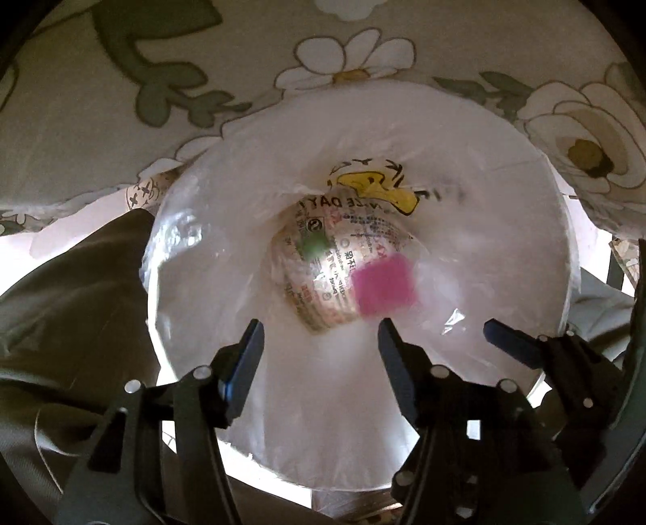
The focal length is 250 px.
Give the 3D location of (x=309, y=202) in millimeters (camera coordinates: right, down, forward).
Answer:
(-15, -85, 330)

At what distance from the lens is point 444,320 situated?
218mm

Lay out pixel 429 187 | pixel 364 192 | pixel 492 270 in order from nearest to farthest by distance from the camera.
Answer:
pixel 492 270 < pixel 429 187 < pixel 364 192

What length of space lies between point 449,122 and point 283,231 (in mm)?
269

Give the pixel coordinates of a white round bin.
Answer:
(226,226)

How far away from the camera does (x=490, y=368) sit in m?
0.156

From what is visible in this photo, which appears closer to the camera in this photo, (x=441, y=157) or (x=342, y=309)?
(x=441, y=157)

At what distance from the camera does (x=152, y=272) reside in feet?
0.263

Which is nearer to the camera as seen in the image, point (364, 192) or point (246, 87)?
point (246, 87)

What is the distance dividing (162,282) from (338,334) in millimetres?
281

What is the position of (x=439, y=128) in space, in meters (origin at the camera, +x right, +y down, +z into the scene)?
(0.062, -0.070, 0.103)

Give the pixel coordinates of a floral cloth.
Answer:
[202,61]

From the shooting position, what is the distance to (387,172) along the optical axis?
0.676ft

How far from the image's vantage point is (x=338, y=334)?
1.105ft

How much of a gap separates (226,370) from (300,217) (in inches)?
11.07

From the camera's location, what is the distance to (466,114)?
3.22 inches

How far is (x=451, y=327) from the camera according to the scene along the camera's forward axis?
20.8cm

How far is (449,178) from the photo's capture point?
16.4 centimetres

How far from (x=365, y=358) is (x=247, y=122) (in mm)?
274
